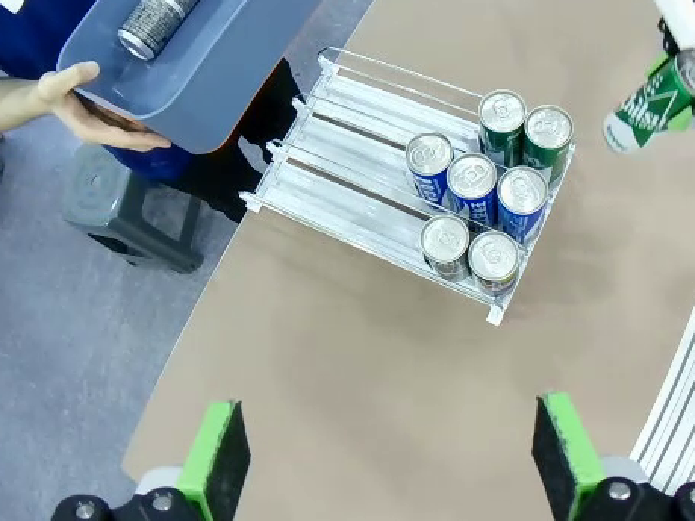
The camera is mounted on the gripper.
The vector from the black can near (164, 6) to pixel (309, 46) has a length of 145.2 centimetres.
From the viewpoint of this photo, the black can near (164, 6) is 54.2 centimetres away.
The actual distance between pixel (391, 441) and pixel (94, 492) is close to 153.6 centimetres.
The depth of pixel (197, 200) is 180.3 centimetres.
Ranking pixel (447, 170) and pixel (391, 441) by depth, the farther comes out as pixel (391, 441).
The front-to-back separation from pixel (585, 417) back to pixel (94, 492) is 109.3 centimetres.
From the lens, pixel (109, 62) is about 57.6 centimetres away.
